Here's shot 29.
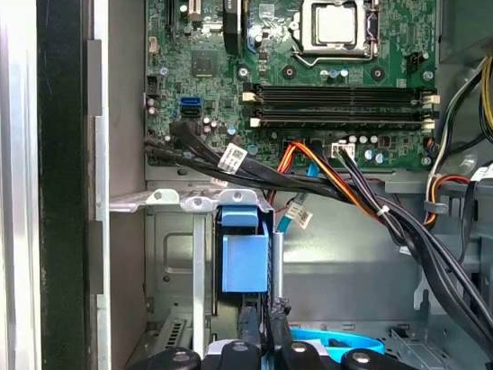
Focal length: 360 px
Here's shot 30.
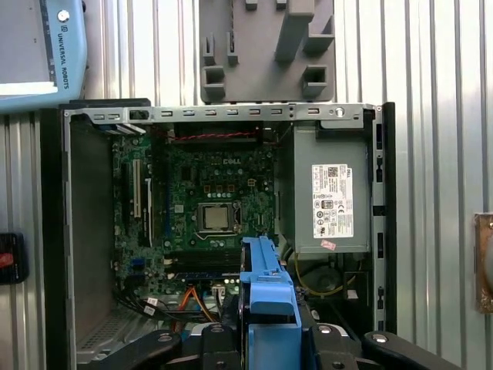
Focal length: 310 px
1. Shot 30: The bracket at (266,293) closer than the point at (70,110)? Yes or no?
Yes
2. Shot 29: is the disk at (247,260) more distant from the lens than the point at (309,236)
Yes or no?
No
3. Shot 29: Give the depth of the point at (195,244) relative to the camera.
16.6 cm.
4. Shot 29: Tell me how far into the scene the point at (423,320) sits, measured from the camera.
Estimated at 32.6 cm.
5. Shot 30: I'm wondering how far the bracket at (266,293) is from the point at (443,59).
About 52.6 cm, straight-line.
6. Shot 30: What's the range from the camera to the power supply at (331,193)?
32.2 cm from the camera.
